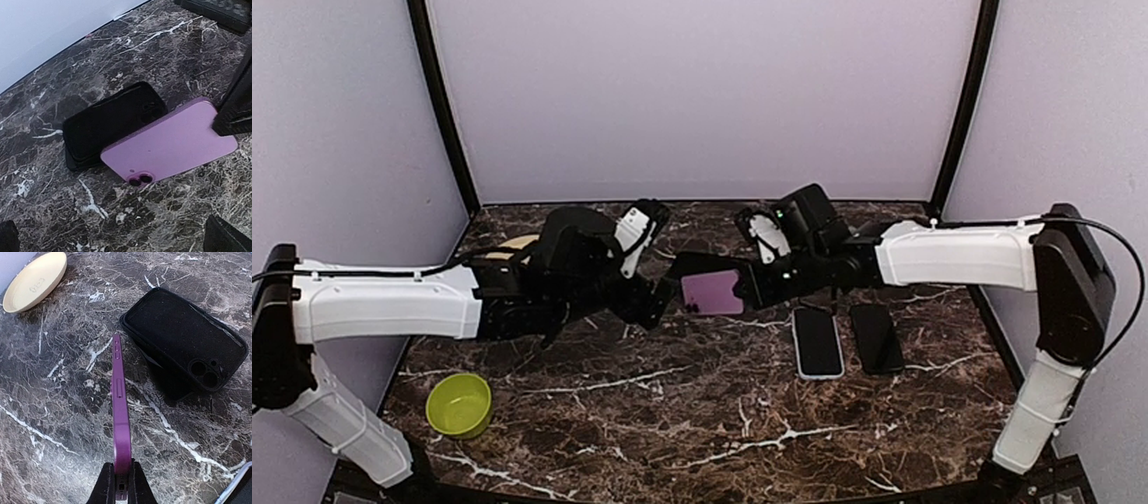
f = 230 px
Q: What is the distance that the fingertips are from the purple phone at x=169, y=142, in m? Number only.
A: 0.143
